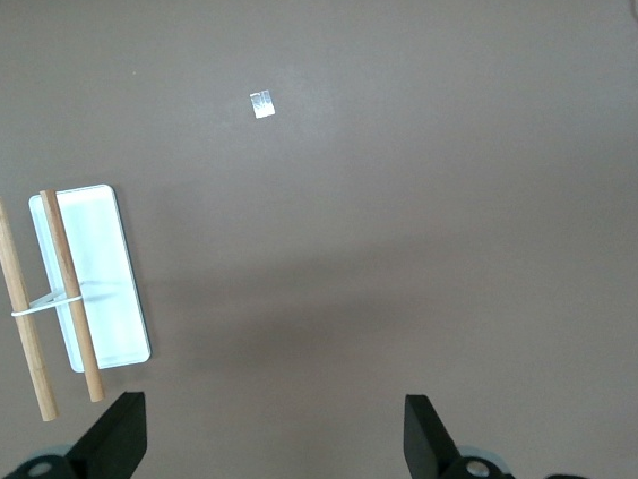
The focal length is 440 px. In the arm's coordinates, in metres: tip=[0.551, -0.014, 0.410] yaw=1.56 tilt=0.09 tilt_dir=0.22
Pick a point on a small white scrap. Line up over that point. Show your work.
Small white scrap: pixel (261, 102)
Going straight down, the gripper lands at: (290, 230)
Error right in the picture ≈ -0.031 m
Error up in the picture ≈ 0.162 m
Picture right, in the arm's axes = (cos(yaw), sin(yaw)) = (cos(1.56), sin(1.56)) = (0.011, 1.000)
Picture up, in the arm's axes = (-sin(yaw), cos(yaw)) = (-1.000, 0.011)
Move = error right × picture right + error up × picture up = -0.031 × (0.011, 1.000) + 0.162 × (-1.000, 0.011) = (-0.162, -0.029) m
New position = tip + move = (0.551, -0.014) + (-0.162, -0.029) = (0.389, -0.043) m
Distance to move = √((-0.162)² + (-0.029)²) = 0.165 m
Lined up already (within 0.02 m)? 0.165 ≥ 0.02, so no
